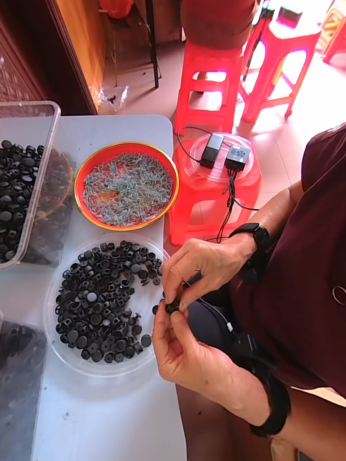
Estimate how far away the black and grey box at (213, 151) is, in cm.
77.4
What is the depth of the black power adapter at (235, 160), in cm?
76.1
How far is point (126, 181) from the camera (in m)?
0.43
